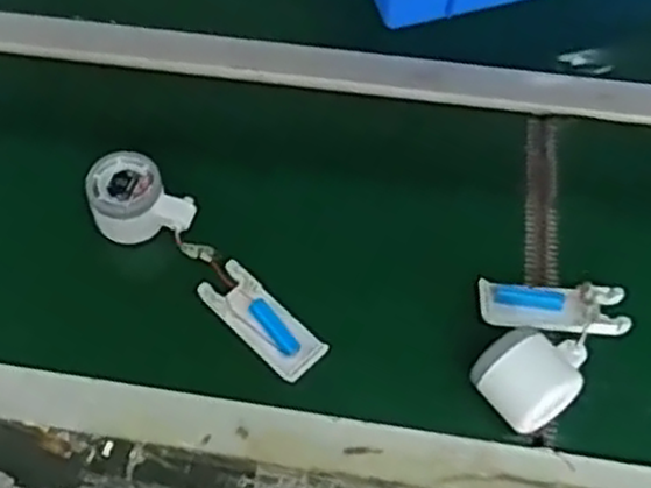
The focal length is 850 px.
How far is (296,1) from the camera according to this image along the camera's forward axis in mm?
858

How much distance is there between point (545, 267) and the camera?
688mm

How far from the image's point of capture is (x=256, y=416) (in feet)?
1.993

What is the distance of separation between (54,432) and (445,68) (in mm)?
473

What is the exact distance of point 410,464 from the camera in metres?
0.601

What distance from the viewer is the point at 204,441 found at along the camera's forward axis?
0.601 metres

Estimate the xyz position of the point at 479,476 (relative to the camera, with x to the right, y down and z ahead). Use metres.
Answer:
(0.103, 0.160, 0.599)

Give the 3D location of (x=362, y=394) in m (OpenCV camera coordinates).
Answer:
(0.025, 0.108, 0.622)

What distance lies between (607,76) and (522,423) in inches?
14.52

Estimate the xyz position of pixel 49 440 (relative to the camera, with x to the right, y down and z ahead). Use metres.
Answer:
(-0.197, 0.140, 0.592)

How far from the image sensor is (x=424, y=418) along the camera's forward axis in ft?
2.011

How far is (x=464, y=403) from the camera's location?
24.30 inches

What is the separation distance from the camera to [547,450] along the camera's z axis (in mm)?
614

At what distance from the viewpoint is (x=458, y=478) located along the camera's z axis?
1.957ft

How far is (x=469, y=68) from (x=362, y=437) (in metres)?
0.371
